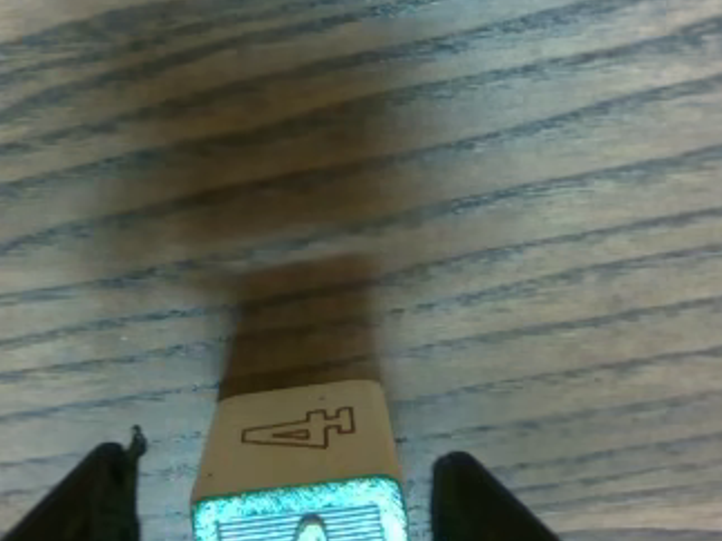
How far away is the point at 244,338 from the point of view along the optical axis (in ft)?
0.41

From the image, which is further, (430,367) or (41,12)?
(430,367)

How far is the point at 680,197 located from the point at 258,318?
0.240 ft

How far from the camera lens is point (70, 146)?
0.11 metres

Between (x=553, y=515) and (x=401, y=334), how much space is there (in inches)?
1.80

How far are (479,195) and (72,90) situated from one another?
6.8 centimetres

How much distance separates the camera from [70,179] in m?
0.12

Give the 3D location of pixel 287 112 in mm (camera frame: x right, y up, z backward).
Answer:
(-12, 25, -115)

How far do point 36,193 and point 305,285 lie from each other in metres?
0.05

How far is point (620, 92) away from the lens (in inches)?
4.64

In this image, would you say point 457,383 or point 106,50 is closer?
point 106,50

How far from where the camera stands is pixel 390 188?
0.393 ft

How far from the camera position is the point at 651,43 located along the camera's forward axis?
4.56 inches

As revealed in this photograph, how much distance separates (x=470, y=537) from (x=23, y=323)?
84 millimetres

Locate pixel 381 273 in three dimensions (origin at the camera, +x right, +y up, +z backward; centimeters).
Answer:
(0.3, 0.0, -12.4)

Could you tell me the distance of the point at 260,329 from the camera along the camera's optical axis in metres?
0.12

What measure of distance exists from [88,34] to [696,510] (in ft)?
0.45

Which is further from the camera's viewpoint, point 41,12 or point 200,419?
point 200,419

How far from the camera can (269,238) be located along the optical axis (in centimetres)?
12.1

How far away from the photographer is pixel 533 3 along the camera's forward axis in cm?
11.3

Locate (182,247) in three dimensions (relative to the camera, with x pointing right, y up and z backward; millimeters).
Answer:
(-30, 4, -120)
